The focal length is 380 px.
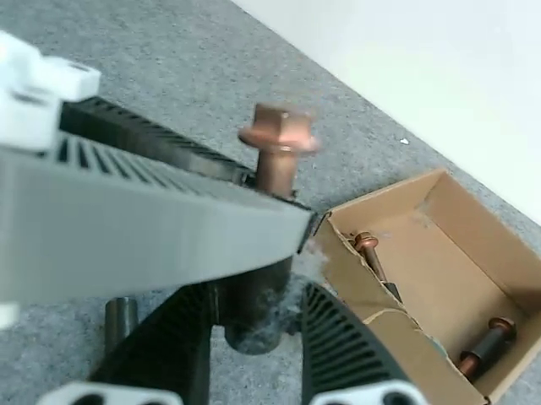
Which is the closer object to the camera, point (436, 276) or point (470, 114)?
point (436, 276)

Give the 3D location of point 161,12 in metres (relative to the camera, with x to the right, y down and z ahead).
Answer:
(-0.163, -0.263, 0.527)

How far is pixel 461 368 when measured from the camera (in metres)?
0.271

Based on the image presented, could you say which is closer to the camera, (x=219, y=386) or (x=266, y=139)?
(x=266, y=139)

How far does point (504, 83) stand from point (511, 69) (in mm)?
15

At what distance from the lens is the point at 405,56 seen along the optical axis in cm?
47.4

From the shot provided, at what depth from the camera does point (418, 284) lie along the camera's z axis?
0.325m

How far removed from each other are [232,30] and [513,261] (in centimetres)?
46.0

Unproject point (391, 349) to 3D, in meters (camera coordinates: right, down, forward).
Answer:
(0.077, 0.102, 0.265)

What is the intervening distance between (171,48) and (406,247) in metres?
0.360

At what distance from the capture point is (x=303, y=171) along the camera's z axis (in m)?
0.384

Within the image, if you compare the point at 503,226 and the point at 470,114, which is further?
the point at 470,114

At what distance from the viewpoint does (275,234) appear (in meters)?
0.089

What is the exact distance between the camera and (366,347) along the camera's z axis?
8.8 cm

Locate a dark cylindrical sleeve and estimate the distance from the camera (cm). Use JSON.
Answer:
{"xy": [253, 317], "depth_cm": 10.5}

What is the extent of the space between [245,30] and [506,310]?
1.596ft

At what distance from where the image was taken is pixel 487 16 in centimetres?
40.1

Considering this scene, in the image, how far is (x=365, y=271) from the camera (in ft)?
0.853
